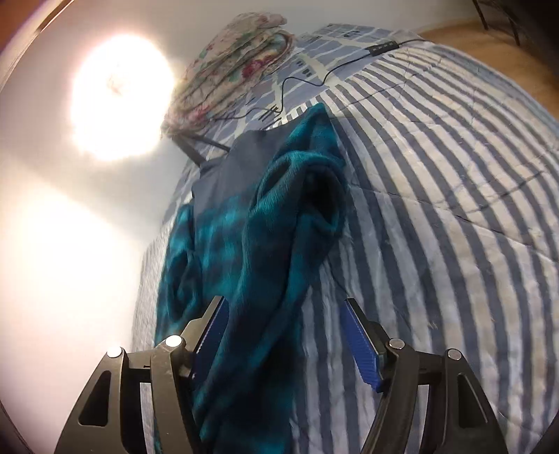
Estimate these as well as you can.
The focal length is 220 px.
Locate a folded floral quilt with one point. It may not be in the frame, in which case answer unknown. 230,59
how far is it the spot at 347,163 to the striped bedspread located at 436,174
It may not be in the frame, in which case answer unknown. 10.7 centimeters
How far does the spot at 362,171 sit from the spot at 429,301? 14.7 centimeters
